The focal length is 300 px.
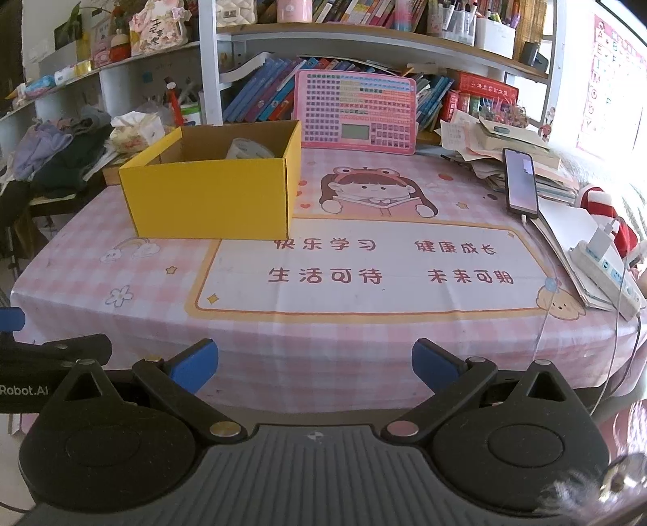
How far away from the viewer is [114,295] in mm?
324

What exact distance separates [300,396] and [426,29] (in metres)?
0.891

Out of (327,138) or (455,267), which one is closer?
(455,267)

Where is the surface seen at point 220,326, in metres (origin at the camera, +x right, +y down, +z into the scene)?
(-0.096, 0.058, 0.299)

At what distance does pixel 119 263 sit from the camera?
37.0 centimetres

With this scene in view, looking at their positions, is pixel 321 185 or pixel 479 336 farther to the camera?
pixel 321 185

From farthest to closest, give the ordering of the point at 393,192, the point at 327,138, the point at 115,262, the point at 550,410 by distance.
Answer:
1. the point at 327,138
2. the point at 393,192
3. the point at 115,262
4. the point at 550,410

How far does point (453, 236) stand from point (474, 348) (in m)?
0.206

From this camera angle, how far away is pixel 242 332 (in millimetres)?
296

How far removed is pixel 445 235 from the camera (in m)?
0.435

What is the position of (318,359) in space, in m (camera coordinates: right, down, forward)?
(0.005, 0.092, 0.304)

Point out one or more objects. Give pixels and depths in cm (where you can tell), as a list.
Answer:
- power strip [607,271]
- phone [521,184]: 49.4 cm

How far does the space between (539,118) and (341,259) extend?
0.843 meters

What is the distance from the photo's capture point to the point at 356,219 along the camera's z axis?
1.503 ft

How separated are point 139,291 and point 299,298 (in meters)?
0.200

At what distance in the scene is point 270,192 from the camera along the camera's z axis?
36.2 cm

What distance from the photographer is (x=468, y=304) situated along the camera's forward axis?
0.327m

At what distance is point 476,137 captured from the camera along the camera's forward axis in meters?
0.605
